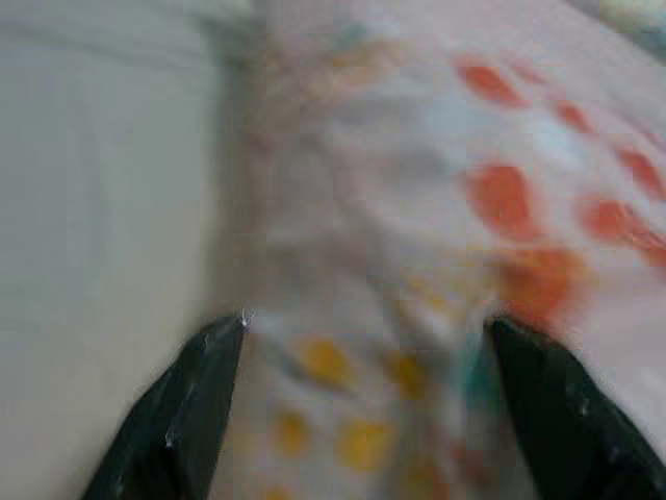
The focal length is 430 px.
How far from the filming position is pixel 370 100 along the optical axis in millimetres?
176

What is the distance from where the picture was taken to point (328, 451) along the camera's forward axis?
0.107m

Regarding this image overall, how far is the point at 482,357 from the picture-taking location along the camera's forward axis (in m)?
0.108

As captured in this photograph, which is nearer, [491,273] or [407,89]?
[491,273]

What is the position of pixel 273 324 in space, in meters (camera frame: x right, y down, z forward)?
(-0.019, 0.023, 0.128)

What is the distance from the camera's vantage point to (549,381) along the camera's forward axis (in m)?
0.085

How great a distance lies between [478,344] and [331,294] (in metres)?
0.044

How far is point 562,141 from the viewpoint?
16.4 cm

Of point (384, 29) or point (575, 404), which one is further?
point (384, 29)

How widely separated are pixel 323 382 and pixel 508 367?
4.8 centimetres

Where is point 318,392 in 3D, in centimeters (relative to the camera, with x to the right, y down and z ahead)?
(-0.5, 3.8, 11.4)

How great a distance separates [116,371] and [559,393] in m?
0.221

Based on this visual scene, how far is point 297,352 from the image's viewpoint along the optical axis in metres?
0.120

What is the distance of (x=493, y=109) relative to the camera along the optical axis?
0.169 m

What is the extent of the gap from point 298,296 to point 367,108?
0.080 meters

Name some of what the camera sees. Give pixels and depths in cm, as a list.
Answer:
- spotted cover [416, 207]: 13.2 cm

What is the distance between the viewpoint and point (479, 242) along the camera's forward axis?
0.126m
